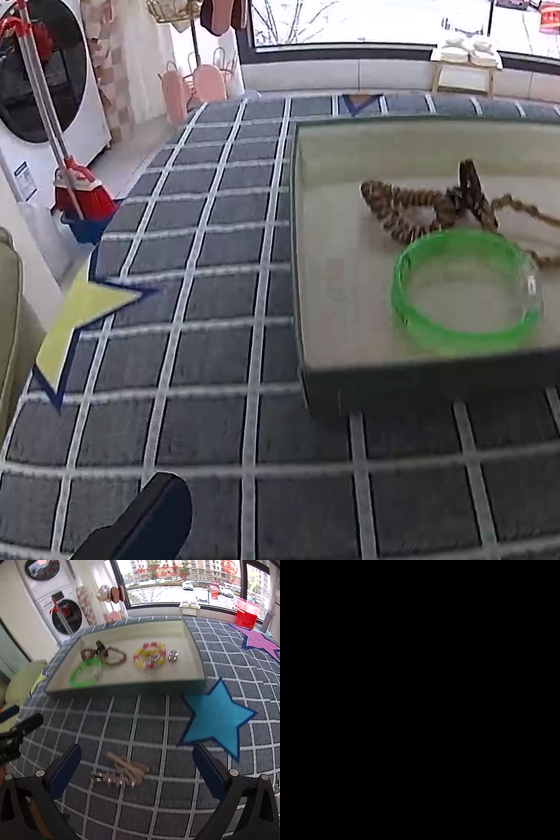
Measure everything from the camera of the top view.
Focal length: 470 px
Estimate how far the tray at (535, 366) lies from the surface at (446, 310) in the physical scene.
Roughly 5.9 cm.
How far does the camera sit from the surface at (446, 310)?
Roughly 21.2 cm.
am i right that the surface at (253, 539) is further from camera than the surface at (200, 468)
No.
